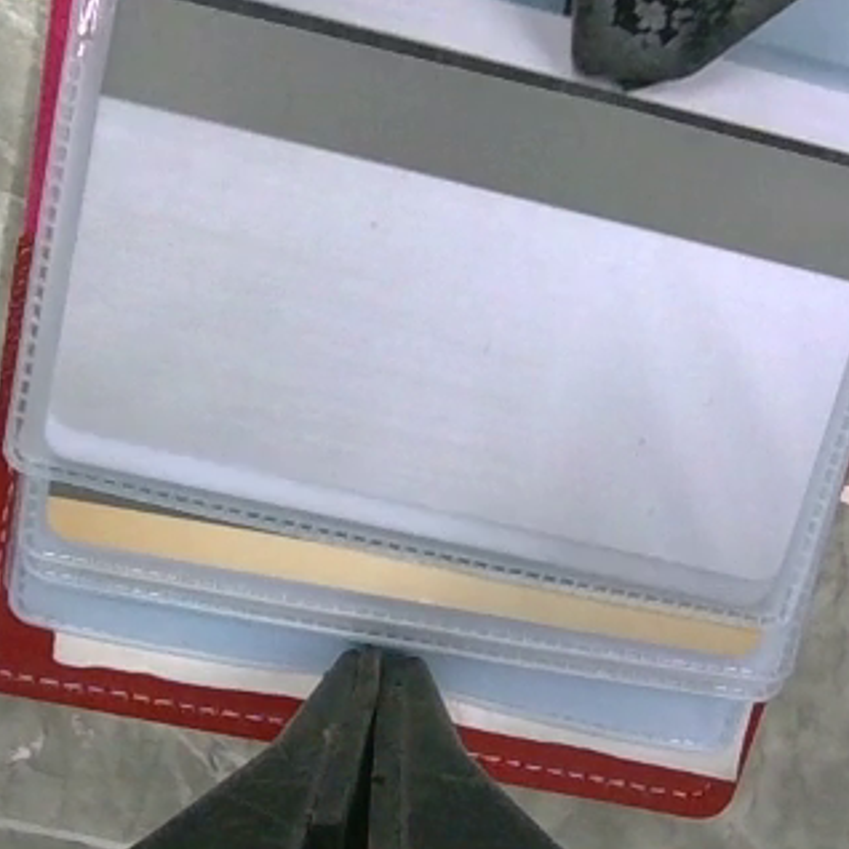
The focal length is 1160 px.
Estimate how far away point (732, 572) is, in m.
0.138
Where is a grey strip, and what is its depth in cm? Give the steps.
Location: (257, 68)
Edges: (487, 188), (516, 71)
Size in the image = √((516 - 487)² + (188 - 71)²) = 121 px
True size ≈ 1.2 cm
Depth = focal length × true size / size in the image = 1160 × 1.2 / 121 = 11.5 cm
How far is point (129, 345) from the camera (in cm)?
12.6
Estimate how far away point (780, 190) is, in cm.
12.6
